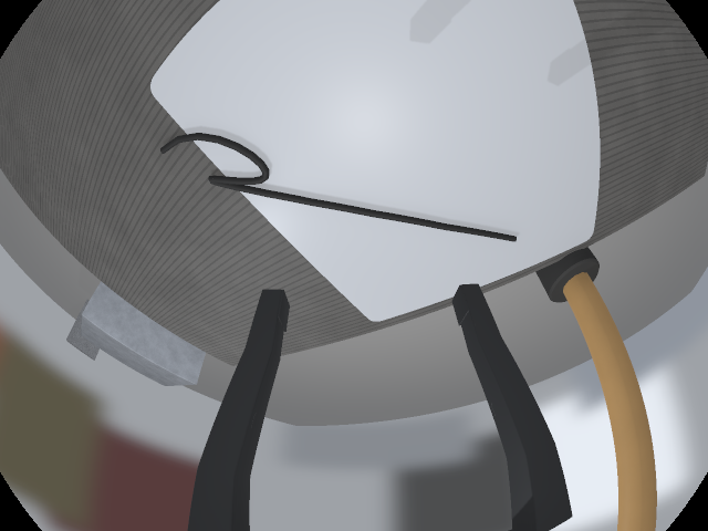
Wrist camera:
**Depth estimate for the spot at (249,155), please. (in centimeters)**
around 16.8 cm

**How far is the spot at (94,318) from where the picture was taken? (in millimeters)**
around 682 mm

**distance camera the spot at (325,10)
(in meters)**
around 0.099 m

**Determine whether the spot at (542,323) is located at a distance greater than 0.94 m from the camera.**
yes

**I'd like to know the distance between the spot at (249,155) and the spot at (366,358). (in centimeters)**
around 195.1 cm

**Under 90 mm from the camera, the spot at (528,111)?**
no

